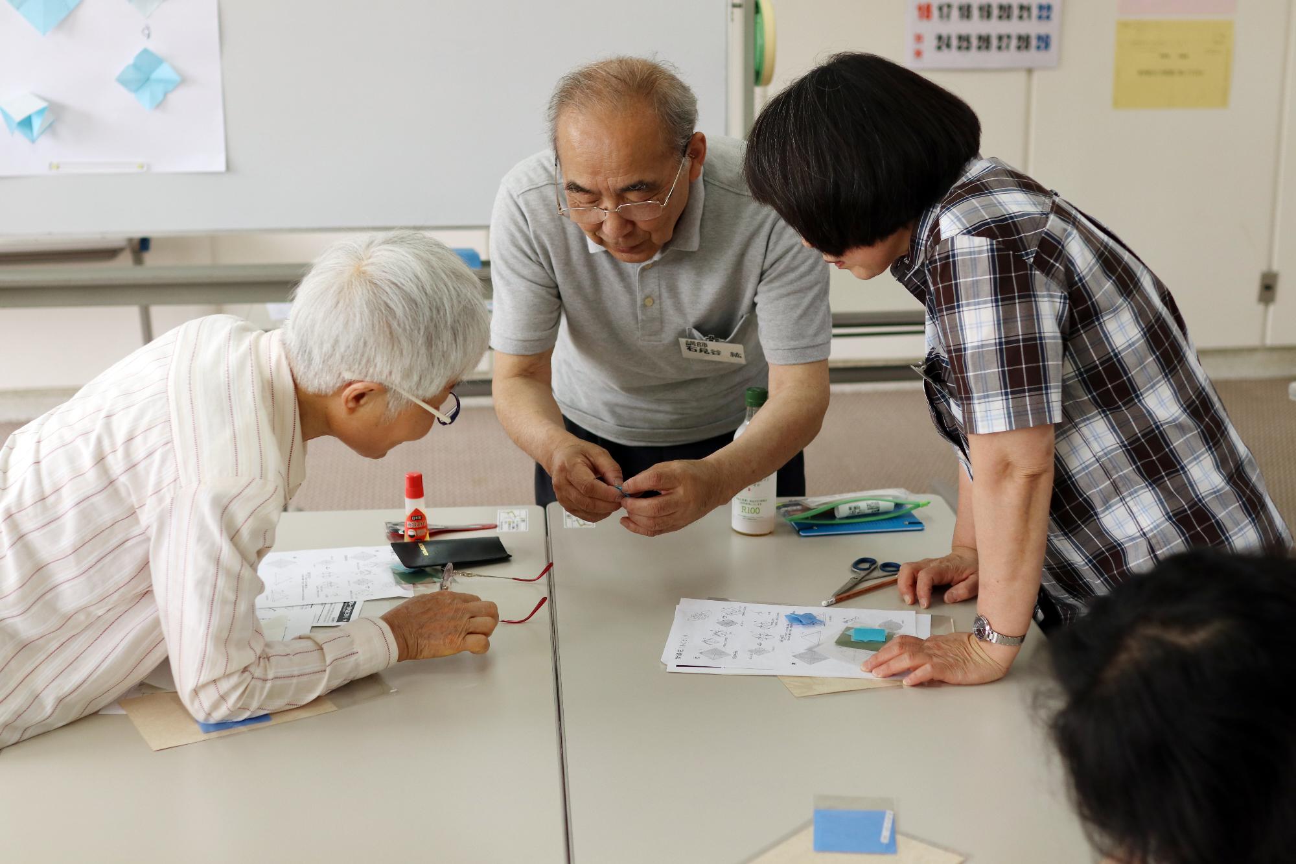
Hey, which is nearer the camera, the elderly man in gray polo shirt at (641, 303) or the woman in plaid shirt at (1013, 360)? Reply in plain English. The woman in plaid shirt is nearer the lens.
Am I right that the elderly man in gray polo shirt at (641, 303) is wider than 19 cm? yep
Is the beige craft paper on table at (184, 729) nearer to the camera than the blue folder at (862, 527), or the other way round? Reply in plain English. The closer one is the beige craft paper on table.
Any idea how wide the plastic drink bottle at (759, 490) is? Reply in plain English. It measures about 5 cm.
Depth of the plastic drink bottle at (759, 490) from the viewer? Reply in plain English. I'd say 195 cm.
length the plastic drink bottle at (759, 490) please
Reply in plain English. Around 17 cm, longest side.
